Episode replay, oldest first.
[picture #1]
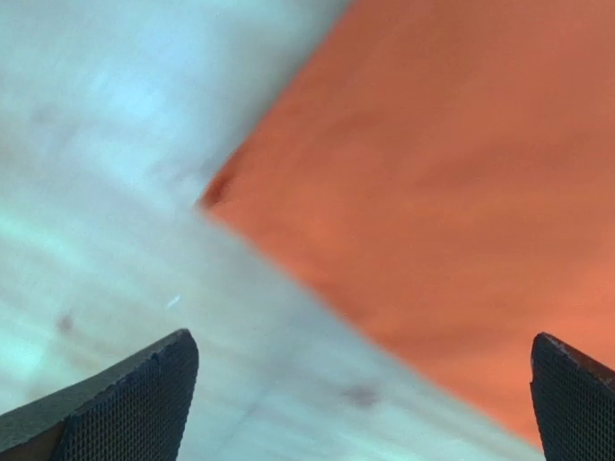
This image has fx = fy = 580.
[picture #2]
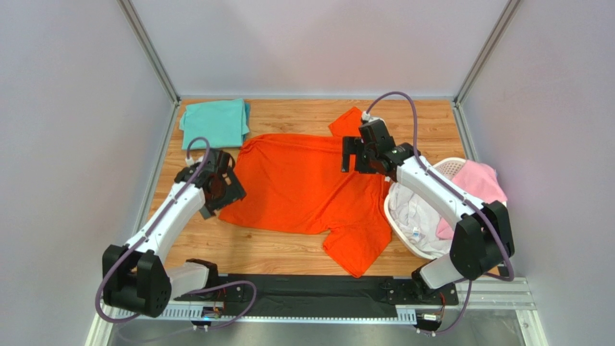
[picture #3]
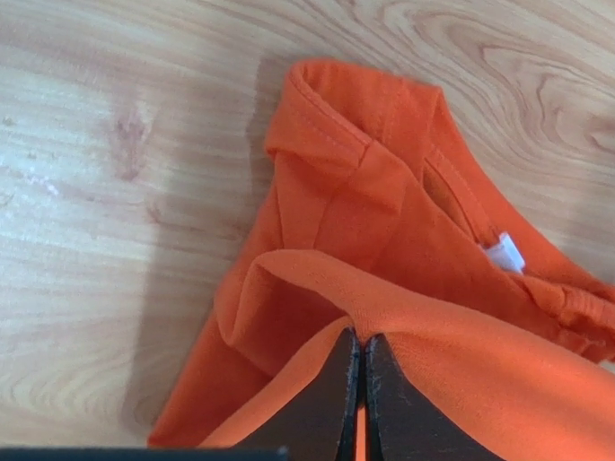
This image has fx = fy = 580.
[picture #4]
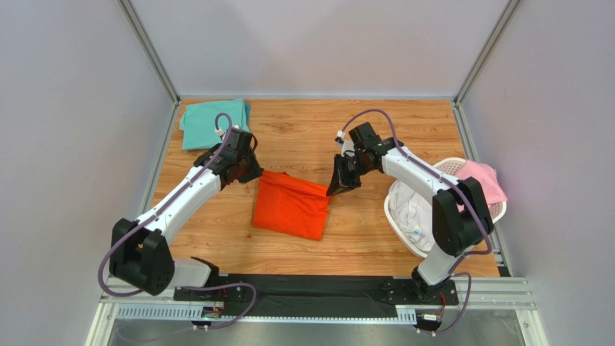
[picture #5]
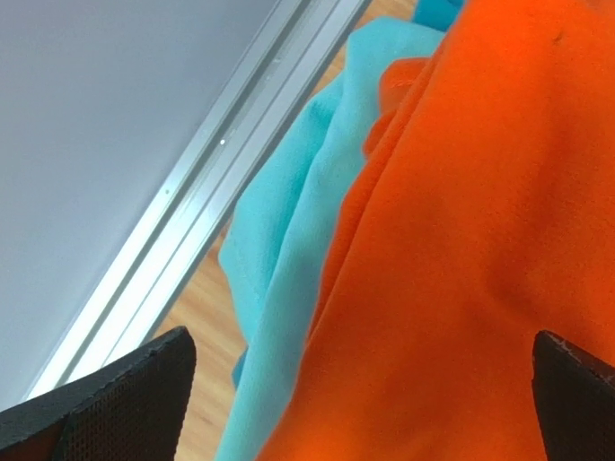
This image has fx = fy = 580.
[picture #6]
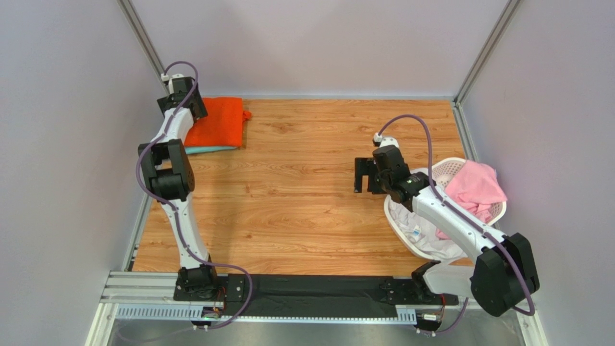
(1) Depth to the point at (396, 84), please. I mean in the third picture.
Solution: Somewhere near 270 millimeters.
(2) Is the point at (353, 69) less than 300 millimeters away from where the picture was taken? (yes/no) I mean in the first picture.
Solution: Yes.
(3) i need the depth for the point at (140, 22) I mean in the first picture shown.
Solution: It's 203 millimeters away.
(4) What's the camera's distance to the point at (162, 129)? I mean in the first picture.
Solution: 217 millimeters, roughly.
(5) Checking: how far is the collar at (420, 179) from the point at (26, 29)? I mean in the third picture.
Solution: approx 174 millimeters
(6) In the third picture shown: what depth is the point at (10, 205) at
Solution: Roughly 247 millimeters.
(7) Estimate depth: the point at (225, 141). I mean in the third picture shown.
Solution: It's about 264 millimeters away.
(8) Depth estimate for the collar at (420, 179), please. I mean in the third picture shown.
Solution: Somewhere near 280 millimeters.
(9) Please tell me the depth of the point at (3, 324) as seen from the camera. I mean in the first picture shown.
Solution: It's roughly 249 millimeters from the lens.
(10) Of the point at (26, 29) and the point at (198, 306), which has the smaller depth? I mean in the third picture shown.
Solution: the point at (26, 29)
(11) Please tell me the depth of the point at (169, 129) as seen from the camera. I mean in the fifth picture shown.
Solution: Close to 285 millimeters.
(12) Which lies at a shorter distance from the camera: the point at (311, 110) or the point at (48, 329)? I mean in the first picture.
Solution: The point at (311, 110).
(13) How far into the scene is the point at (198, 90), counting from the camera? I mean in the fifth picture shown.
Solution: Close to 286 millimeters.
